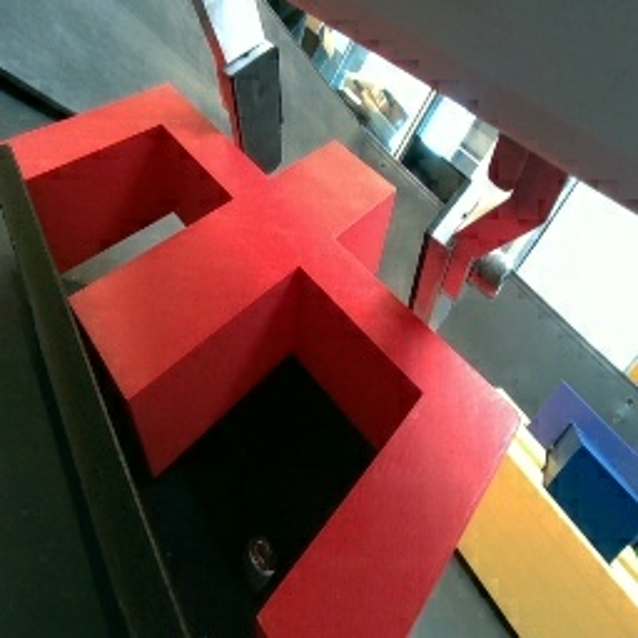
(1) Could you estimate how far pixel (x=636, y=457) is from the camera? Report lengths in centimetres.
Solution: Roughly 29.6 centimetres.
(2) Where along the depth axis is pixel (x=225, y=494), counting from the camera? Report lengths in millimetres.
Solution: Roughly 122 millimetres.
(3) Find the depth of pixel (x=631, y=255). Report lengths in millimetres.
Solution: Roughly 521 millimetres.
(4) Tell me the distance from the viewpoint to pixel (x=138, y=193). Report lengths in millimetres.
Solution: Roughly 148 millimetres.
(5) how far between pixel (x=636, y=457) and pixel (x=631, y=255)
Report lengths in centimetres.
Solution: Roughly 32.4 centimetres.
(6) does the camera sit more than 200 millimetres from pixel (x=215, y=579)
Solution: Nope.
